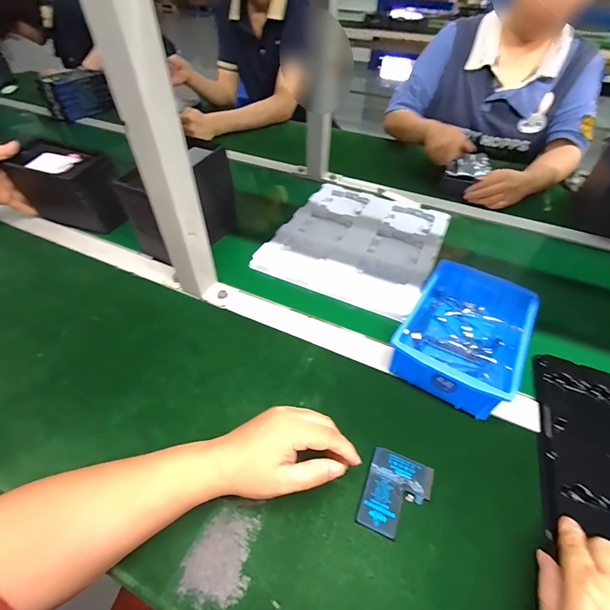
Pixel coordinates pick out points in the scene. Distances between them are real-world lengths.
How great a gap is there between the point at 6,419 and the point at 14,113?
4.851 feet

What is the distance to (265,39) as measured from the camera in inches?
40.81

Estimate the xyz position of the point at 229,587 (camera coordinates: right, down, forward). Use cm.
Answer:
(-6.3, 23.5, 27.3)

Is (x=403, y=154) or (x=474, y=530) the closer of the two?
(x=474, y=530)

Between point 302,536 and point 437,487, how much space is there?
143 millimetres

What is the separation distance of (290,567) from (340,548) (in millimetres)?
46

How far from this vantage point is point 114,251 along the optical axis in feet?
1.904

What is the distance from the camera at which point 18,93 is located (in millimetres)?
1395

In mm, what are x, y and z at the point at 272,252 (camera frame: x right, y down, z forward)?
(-56, -92, 578)

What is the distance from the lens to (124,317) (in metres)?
0.471

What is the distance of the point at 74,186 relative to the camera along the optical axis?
0.584 metres

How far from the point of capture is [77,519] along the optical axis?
248mm

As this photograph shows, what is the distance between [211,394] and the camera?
0.394 m

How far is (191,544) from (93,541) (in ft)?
0.278

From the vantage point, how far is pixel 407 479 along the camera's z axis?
1.077ft

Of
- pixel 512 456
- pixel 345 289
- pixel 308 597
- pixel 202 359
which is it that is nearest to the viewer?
pixel 308 597

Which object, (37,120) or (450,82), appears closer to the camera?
(450,82)

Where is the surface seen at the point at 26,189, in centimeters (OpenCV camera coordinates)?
(-50.0, -20.7, 58.8)

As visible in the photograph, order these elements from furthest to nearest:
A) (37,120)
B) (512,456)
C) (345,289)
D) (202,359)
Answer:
1. (37,120)
2. (345,289)
3. (202,359)
4. (512,456)

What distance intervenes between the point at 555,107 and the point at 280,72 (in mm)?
739

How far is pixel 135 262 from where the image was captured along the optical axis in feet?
1.849

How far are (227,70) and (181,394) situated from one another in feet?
3.810

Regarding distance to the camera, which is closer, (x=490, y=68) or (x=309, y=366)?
(x=309, y=366)
